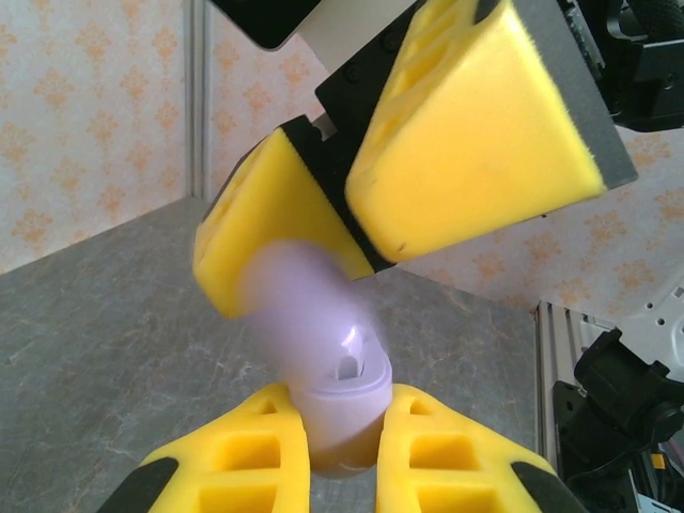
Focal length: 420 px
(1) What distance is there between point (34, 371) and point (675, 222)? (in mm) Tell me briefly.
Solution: Point (34, 371) and point (675, 222) are 854 mm apart.
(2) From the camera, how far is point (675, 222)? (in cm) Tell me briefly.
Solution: From the lens, point (675, 222) is about 61.3 cm away.
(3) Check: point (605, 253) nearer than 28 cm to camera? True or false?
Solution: false
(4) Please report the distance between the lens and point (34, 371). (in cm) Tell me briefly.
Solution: The camera is separated from point (34, 371) by 43.9 cm.
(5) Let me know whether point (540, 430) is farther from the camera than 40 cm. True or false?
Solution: true
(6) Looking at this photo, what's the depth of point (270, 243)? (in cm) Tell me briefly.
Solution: In this image, the depth of point (270, 243) is roughly 11.8 cm.
